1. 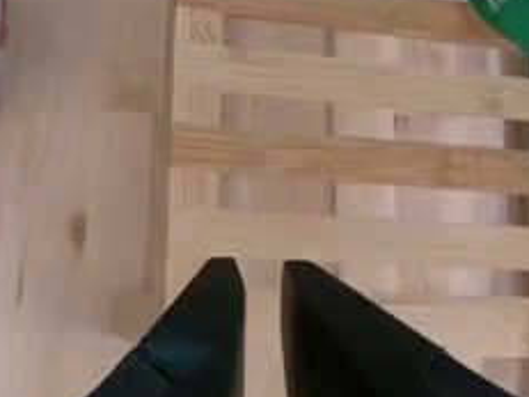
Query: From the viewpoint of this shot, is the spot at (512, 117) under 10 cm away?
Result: no
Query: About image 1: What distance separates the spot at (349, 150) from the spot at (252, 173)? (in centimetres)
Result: 3.4 cm
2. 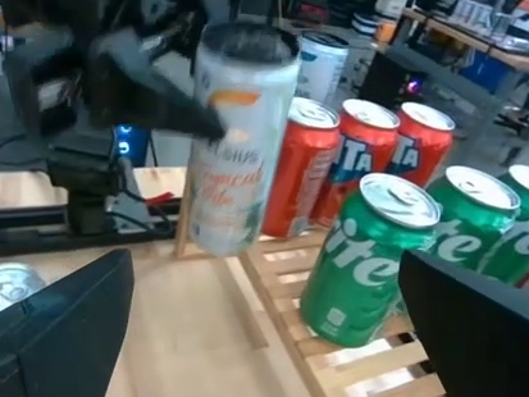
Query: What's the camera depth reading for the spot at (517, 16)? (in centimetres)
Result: 323.5 cm
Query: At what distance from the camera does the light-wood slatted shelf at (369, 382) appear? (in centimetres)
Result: 31.0 cm
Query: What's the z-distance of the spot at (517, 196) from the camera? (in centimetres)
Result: 34.2 cm
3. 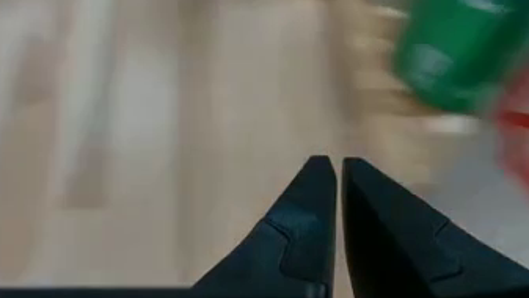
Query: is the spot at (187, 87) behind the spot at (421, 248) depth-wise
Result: yes
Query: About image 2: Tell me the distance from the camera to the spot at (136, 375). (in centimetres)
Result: 42.8 cm
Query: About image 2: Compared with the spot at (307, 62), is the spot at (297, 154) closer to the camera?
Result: yes
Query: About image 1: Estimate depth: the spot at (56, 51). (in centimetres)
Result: 39.3 cm
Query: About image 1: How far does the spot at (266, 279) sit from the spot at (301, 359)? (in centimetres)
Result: 14.8 cm
